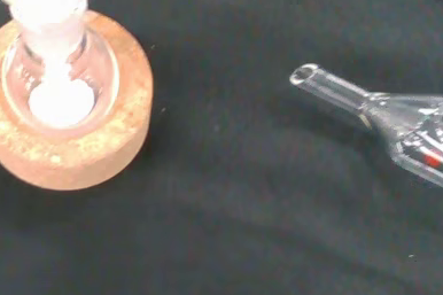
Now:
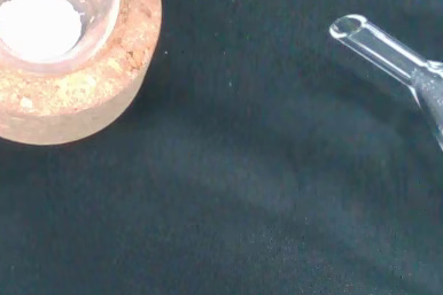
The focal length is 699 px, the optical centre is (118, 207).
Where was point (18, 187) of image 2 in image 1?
[57, 224]
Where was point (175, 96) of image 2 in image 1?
[172, 143]
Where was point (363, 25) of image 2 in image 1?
[315, 71]
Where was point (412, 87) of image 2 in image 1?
[363, 115]
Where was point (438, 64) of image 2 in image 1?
[383, 95]
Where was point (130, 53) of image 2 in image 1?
[130, 114]
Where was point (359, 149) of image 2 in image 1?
[326, 168]
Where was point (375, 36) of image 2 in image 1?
[327, 78]
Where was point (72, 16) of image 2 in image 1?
[87, 91]
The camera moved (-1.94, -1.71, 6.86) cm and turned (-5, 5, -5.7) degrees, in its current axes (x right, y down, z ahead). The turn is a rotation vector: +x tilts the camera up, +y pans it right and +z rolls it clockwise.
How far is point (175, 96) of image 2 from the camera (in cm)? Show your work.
Same point in image 1: (172, 143)
Lens distortion: small
With the camera's turn undone = (172, 143) rotated by (5, -5, 5.7) degrees = (120, 84)
Disparity in x = 120 - 175 = -55 px
Pixels from centre = 120 - 118 = 2 px
Depth = (focal length * move right - pixels from centre * move ahead) / disparity = (699 * (-1.94) - 2 * 6.86) / (-55) = (-1356.06 - 13.72) / (-55) = -1369.78 / (-55) = 24.9 cm
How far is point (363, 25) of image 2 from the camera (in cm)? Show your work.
Same point in image 1: (315, 71)
Lens distortion: small
With the camera's turn undone = (315, 71) rotated by (5, -5, 5.7) degrees = (269, 28)
Disparity in x = 269 - 363 = -94 px
Pixels from centre = 269 - 118 = 151 px
Depth = (focal length * move right - pixels from centre * move ahead) / disparity = (699 * (-1.94) - 151 * 6.86) / (-94) = (-1356.06 - 1035.86) / (-94) = -2391.92 / (-94) = 25.4 cm
